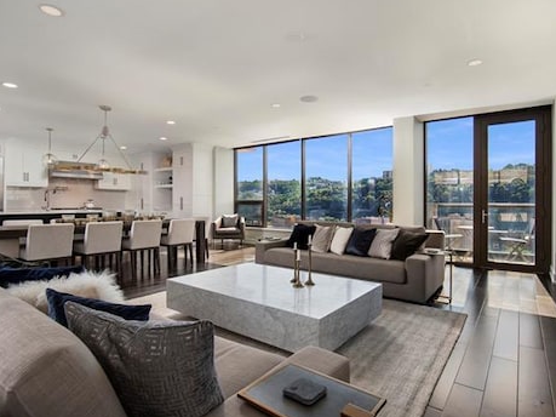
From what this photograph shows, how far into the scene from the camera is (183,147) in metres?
8.47

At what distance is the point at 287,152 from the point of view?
8.17 meters

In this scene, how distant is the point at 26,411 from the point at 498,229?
6.15 m

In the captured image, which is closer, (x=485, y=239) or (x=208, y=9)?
(x=208, y=9)

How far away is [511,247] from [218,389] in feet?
18.8

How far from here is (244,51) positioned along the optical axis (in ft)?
10.5

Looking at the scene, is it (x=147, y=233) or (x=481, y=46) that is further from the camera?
(x=147, y=233)

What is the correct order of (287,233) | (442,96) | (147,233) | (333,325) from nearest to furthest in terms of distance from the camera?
1. (333,325)
2. (442,96)
3. (147,233)
4. (287,233)

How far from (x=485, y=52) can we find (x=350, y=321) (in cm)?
281

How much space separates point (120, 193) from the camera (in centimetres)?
1030

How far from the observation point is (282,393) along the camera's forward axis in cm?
107

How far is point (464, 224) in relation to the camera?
560cm

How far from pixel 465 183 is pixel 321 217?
10.1 ft

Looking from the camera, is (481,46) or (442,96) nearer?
(481,46)

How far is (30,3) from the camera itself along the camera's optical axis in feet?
8.30

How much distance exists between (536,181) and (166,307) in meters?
5.51

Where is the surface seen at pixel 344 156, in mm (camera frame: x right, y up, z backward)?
(1451, 1115, -7168)

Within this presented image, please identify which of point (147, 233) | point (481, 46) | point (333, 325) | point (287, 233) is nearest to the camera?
point (333, 325)

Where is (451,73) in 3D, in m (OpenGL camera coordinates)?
(1.93, 1.50, -3.60)

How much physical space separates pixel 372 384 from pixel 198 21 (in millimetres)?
2919

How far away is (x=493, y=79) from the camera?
3.76m

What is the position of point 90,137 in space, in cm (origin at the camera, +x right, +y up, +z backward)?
(-403, 153, -752)

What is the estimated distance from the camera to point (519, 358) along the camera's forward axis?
2339 millimetres
